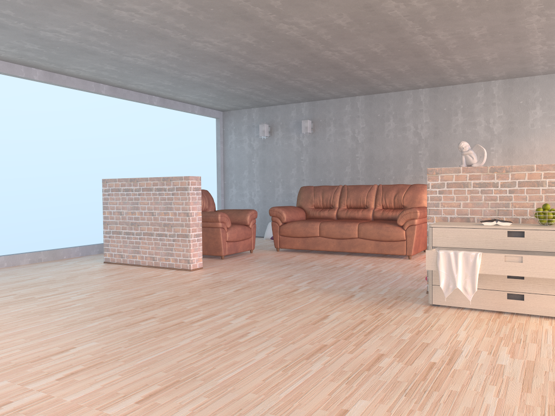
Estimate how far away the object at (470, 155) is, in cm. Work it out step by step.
Opposite edges: (461, 153), (487, 153)
Actual span ≈ 21.3 cm
Apparent span = 487 − 461 = 26 px
Focal length ≈ 480 px
Depth = focal length × actual span / apparent span = 480 × 21.3 / 26 = 393.2 cm
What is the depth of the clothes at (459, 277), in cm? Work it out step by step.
Opposite edges: (469, 251), (469, 301)
Actual span ≈ 34.6 cm
Apparent span = 301 − 251 = 50 px
Depth = focal length × actual span / apparent span = 480 × 34.6 / 50 = 332.2 cm
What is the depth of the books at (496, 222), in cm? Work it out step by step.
Opposite edges: (480, 221), (511, 222)
Actual span ≈ 22.6 cm
Apparent span = √((511 − 480)² + (222 − 221)²) = 31 px
Depth = focal length × actual span / apparent span = 480 × 22.6 / 31 = 349.9 cm
